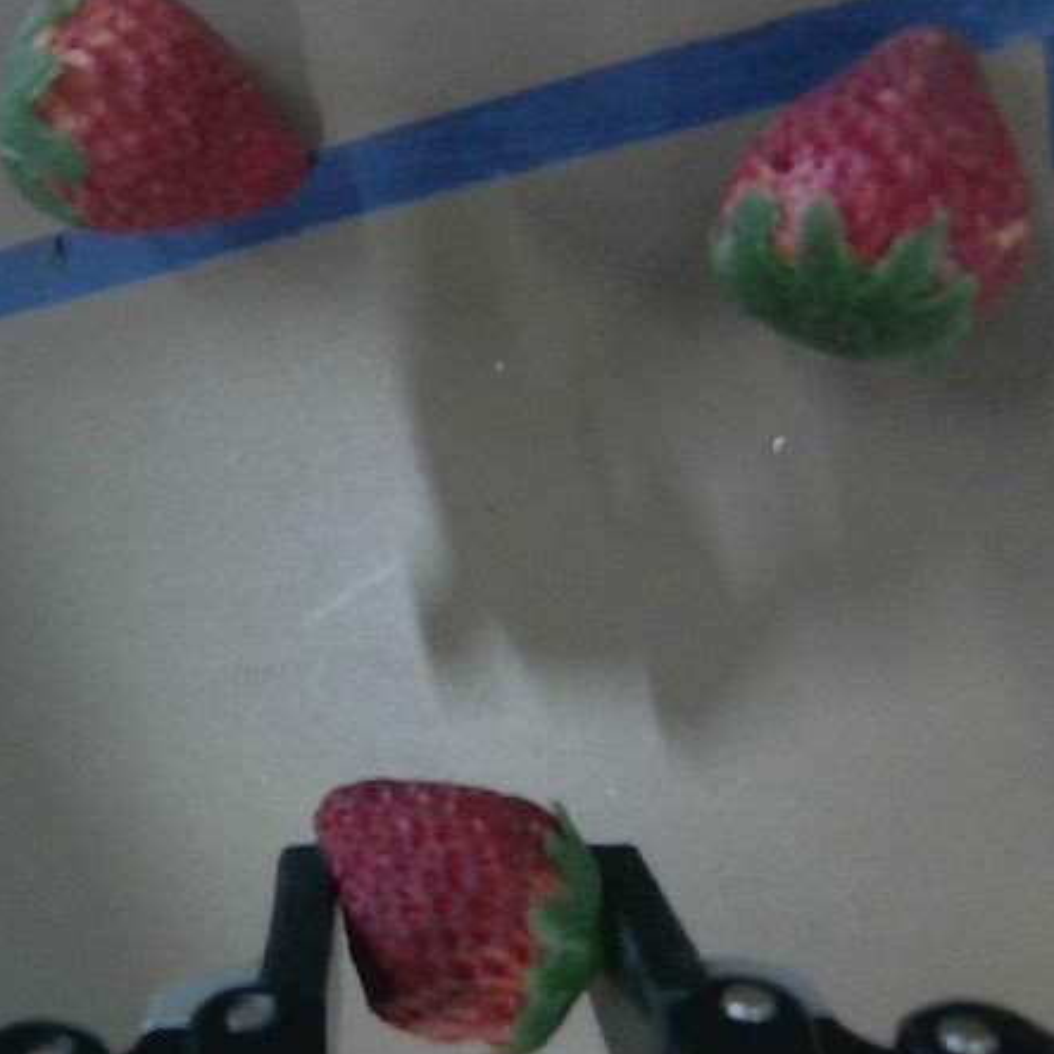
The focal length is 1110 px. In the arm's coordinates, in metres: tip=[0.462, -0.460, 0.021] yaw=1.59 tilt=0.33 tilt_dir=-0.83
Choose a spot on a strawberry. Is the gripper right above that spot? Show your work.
Strawberry: pixel (448, 900)
Going straight down, the gripper lands at: (462, 912)
Gap right in the picture: about 0.003 m
Gap up in the picture: about 0.022 m
Picture right, in the arm's axes = (cos(yaw), sin(yaw)) = (cos(1.59), sin(1.59)) = (-0.019, 1.000)
Picture up, in the arm's axes = (-sin(yaw), cos(yaw)) = (-1.000, -0.019)
Move = gap right * picture right + gap up * picture up = 0.003 * (-0.019, 1.000) + 0.022 * (-1.000, -0.019) = (-0.022, 0.003) m
New position = tip + move = (0.462, -0.460) + (-0.022, 0.003) = (0.440, -0.457) m
Distance to move = sqrt((-0.022)^2 + 0.003^2) = 0.022 m
Lined up (within 0.02 m)? 0.022 >= 0.02, so no
